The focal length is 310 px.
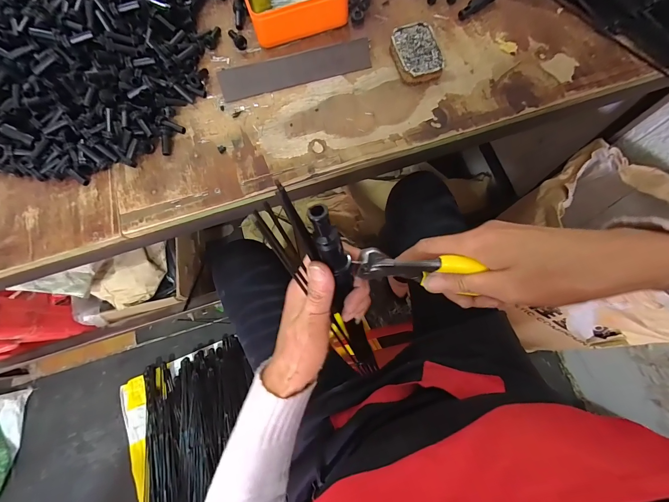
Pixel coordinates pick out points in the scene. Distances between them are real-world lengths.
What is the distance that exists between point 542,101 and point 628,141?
348mm

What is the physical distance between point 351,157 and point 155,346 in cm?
101.9

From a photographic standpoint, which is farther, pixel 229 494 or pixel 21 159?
pixel 21 159

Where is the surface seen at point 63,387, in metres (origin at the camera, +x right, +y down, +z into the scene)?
(-0.917, 0.463, 1.034)

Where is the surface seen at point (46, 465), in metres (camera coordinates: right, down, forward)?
(-0.909, 0.677, 0.966)

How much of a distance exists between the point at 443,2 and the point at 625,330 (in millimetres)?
676

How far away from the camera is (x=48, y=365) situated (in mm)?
1039

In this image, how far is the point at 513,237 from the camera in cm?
21.3

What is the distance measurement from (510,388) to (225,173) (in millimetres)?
470

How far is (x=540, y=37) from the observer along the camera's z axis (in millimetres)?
441

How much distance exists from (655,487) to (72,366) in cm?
142.4

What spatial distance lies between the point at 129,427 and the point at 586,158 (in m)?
1.396

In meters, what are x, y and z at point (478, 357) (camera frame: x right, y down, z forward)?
(0.199, 0.147, 0.424)

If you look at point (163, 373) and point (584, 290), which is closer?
point (584, 290)

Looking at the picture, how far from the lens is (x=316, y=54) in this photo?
1.452 ft

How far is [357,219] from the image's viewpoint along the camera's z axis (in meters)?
1.055

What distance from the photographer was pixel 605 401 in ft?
2.834

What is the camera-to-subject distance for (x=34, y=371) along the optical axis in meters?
1.040

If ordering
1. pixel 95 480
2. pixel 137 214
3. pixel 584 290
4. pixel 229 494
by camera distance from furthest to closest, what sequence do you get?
pixel 95 480, pixel 137 214, pixel 229 494, pixel 584 290

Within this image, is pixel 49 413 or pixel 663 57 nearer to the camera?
pixel 663 57

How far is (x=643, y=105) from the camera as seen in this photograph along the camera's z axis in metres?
0.541

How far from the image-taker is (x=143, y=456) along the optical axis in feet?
3.137

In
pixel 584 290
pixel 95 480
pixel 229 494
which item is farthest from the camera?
pixel 95 480
